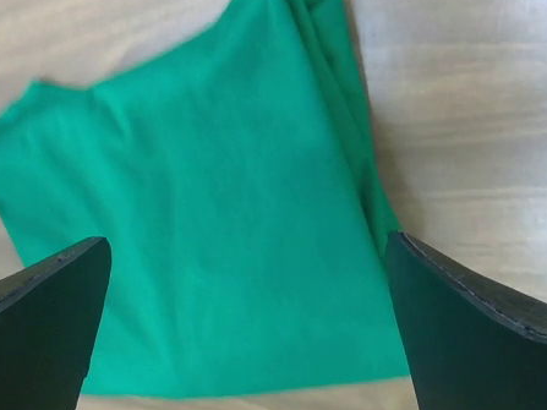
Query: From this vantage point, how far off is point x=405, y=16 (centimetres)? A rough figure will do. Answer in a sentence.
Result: Point x=405, y=16 sits 21 centimeters from the camera.
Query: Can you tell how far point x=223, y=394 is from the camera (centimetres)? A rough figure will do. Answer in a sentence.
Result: The z-distance from the camera to point x=223, y=394 is 30 centimeters.
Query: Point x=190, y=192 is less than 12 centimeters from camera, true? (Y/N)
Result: N
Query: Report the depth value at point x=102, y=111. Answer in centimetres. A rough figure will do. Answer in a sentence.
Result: From the lens, point x=102, y=111 is about 27 centimeters away.
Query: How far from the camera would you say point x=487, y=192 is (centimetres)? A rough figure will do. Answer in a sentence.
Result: Along the camera's viewing axis, point x=487, y=192 is 22 centimeters out.
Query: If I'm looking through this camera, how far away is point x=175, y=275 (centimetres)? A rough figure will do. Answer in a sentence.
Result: The camera depth at point x=175, y=275 is 29 centimeters.
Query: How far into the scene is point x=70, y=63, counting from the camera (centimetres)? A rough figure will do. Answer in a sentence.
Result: The image puts point x=70, y=63 at a depth of 29 centimeters.
